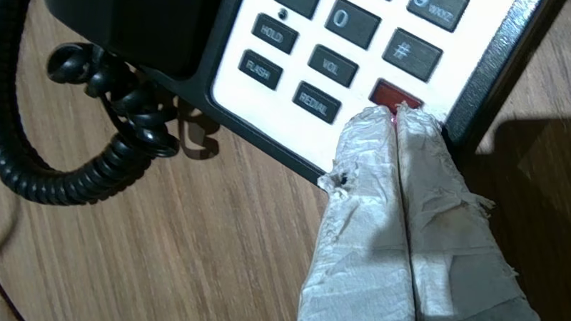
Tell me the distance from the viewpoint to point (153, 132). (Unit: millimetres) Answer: Around 177 millimetres
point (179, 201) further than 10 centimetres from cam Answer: Yes
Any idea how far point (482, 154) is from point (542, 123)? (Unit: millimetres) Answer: Around 23 millimetres
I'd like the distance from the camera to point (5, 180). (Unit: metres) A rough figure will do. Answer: Around 0.24 metres
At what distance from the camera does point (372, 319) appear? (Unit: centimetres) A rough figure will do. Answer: Around 7 centimetres
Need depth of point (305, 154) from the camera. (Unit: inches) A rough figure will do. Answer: Around 6 inches
